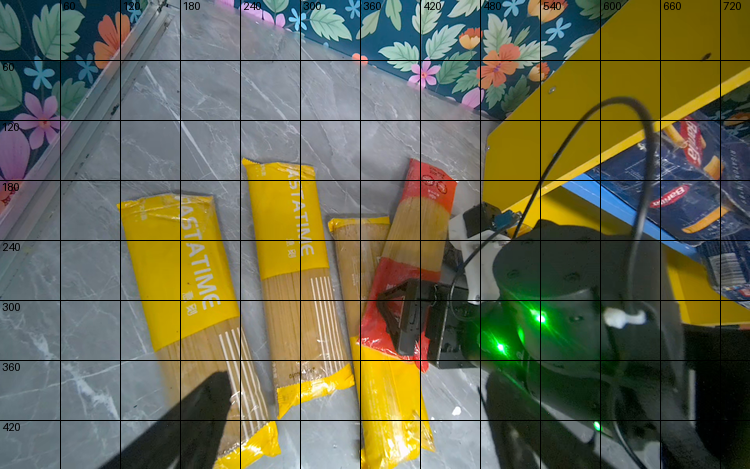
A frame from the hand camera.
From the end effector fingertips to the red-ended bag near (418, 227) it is 28.3 centimeters.
